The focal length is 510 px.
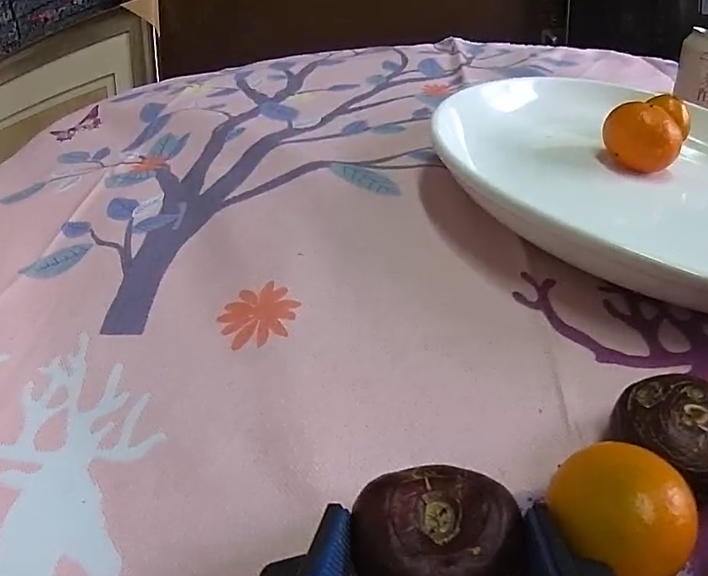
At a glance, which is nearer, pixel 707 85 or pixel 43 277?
pixel 43 277

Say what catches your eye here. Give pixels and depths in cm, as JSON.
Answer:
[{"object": "orange", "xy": [623, 516], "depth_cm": 8.9}, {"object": "dark purple round fruit", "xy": [437, 549], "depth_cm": 10.0}]

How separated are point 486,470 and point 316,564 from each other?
2.56 inches

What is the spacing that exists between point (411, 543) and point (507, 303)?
111 mm

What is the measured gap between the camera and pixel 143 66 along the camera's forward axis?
0.966m

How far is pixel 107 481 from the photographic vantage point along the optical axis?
14.5 centimetres

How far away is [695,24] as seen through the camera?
1.896 metres

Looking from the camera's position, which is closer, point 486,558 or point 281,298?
point 486,558

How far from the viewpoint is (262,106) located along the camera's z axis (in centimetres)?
39.2

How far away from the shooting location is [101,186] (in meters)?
0.323

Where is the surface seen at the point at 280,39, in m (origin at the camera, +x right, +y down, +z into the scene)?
(-0.175, -0.546, 1.022)

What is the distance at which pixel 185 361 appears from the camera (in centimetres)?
18.3

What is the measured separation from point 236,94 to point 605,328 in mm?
371

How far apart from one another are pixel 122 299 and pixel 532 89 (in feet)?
0.932

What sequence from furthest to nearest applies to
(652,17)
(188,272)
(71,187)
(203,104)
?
(652,17)
(203,104)
(71,187)
(188,272)

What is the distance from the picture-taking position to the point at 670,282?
15.1cm

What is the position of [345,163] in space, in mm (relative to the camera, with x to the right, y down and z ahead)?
(-6, -72, 292)

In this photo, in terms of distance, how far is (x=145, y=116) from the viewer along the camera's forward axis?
421mm
